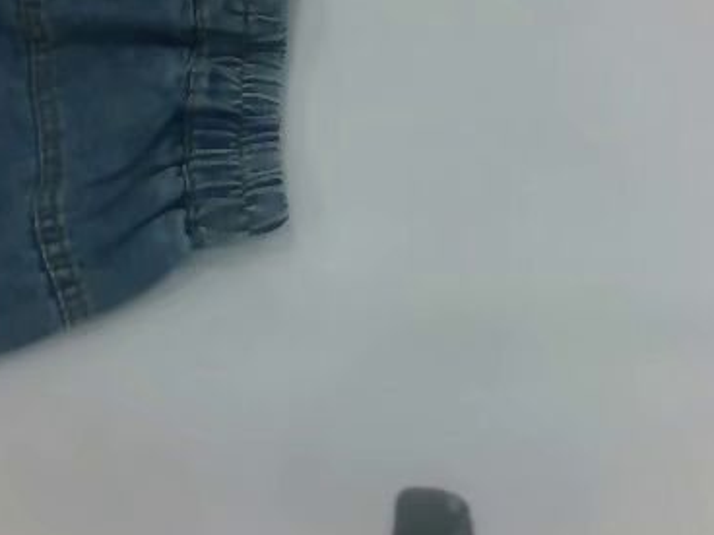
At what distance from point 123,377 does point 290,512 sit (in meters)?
0.09

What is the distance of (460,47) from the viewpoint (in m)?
0.56

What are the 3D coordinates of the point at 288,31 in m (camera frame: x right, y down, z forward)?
(-0.033, -0.113, 0.563)

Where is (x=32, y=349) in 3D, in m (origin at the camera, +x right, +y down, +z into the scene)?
(-0.128, 0.033, 0.465)

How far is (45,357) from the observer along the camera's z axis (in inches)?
18.32

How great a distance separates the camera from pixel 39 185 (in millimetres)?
483

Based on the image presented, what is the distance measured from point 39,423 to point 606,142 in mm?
273

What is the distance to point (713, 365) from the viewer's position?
47.6cm

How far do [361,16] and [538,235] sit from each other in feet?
0.48

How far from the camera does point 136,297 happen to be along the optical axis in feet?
1.56

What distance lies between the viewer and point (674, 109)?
21.42 inches

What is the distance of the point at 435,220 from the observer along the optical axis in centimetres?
50.7

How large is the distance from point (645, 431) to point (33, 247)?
250 mm

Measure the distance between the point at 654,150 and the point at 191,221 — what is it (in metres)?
0.21

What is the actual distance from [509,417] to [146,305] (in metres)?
0.15

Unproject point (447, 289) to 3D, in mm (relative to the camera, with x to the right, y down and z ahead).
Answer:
(37, 9, 489)

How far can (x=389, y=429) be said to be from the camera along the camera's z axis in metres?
0.46

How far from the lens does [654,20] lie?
57.3cm
